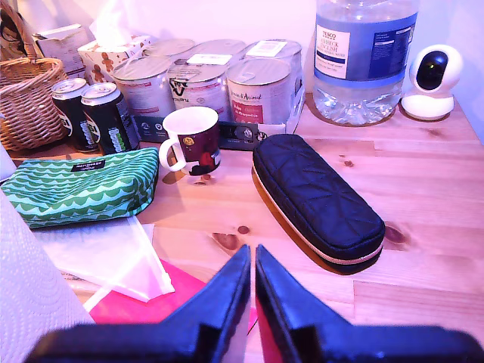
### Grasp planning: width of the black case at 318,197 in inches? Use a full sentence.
The estimated width of the black case at 318,197 is 3.8 inches.

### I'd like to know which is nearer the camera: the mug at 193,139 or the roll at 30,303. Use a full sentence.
Between the mug at 193,139 and the roll at 30,303, the one closer to the camera is the roll.

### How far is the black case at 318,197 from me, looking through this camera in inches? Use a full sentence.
The estimated depth of the black case at 318,197 from the camera is 15.7 inches.

